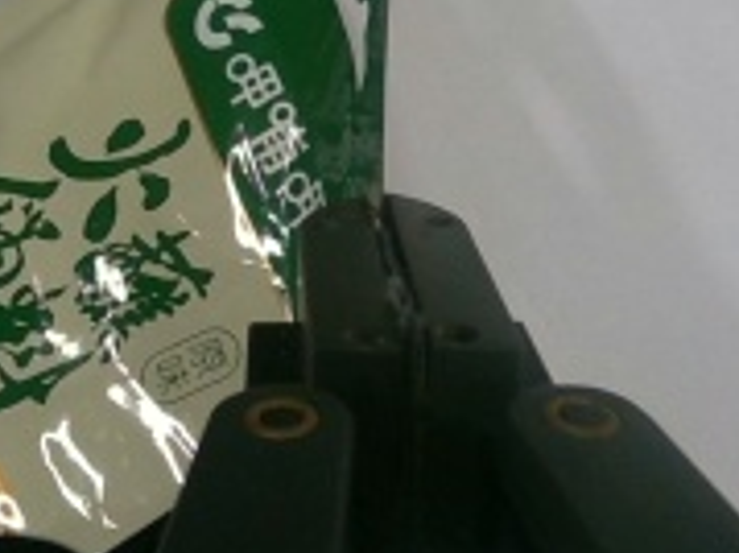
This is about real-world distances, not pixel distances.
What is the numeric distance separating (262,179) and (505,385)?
0.256ft

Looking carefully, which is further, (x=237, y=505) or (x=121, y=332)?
(x=121, y=332)

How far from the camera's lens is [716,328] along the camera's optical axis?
0.163 metres

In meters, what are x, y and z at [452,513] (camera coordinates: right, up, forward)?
(0.007, -0.020, 0.080)

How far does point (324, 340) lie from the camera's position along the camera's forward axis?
80 mm

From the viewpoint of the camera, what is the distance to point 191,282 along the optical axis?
157mm

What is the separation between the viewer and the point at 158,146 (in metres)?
0.162

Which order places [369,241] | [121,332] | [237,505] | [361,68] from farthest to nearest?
[121,332] > [361,68] > [369,241] > [237,505]

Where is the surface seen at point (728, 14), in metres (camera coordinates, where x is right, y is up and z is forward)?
(0.070, 0.052, 0.178)

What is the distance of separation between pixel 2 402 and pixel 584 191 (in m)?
0.115

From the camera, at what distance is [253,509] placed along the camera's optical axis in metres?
0.061

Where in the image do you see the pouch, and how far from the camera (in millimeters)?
(47, 286), 163 millimeters

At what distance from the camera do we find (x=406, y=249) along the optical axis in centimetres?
9.7

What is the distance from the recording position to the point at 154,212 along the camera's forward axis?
0.161 metres

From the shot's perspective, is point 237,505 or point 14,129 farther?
point 14,129

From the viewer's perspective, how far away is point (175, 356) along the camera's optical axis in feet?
0.505

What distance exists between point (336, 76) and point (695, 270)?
75 millimetres

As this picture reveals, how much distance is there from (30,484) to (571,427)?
0.114 m
